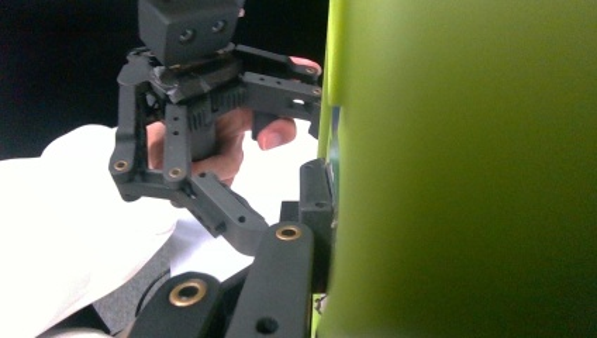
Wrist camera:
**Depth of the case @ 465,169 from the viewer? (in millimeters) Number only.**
45

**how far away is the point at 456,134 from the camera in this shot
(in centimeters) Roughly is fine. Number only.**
4

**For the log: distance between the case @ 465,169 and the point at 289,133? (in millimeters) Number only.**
144

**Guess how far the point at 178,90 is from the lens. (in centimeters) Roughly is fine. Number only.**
16

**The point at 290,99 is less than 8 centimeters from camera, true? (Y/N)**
N.

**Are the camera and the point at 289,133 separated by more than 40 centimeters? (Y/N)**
N.

